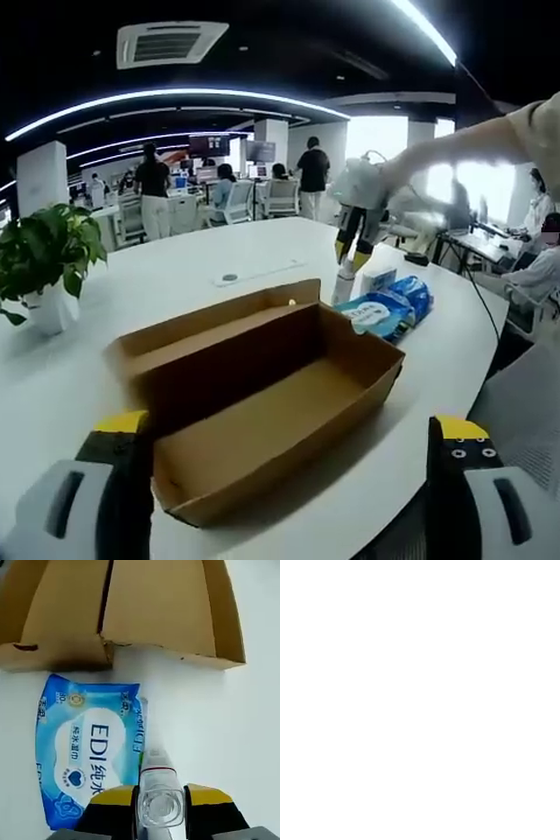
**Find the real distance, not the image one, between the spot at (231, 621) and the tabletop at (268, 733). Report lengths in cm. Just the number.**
16.6

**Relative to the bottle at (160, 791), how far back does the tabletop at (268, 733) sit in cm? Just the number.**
12.5

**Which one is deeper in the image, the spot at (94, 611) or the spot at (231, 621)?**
spot at (94, 611)

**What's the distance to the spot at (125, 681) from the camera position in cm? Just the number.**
23.4

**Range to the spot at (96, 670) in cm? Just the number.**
23.3

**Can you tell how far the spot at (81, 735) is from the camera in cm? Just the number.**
18.4

